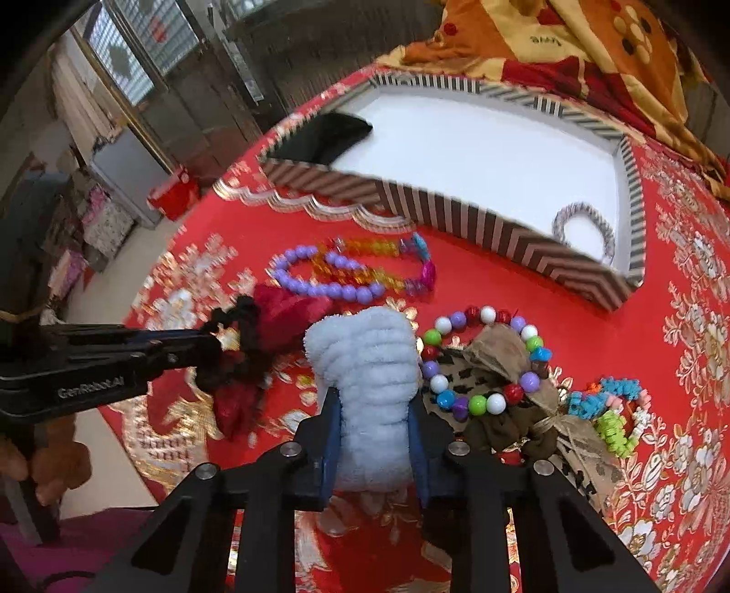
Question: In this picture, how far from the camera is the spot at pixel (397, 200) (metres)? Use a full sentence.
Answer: The range from the camera to the spot at pixel (397, 200) is 0.178 m.

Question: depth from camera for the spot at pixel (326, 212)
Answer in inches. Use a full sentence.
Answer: The camera is separated from the spot at pixel (326, 212) by 8.7 in.

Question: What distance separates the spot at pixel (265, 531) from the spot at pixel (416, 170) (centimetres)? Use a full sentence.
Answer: The spot at pixel (265, 531) and the spot at pixel (416, 170) sit about 25.4 cm from each other.

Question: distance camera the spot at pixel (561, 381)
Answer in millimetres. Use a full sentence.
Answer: Seen from the camera, the spot at pixel (561, 381) lies at a depth of 129 mm.

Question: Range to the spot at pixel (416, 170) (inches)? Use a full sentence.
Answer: The depth of the spot at pixel (416, 170) is 8.5 in.

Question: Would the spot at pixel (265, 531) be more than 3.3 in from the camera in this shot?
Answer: no

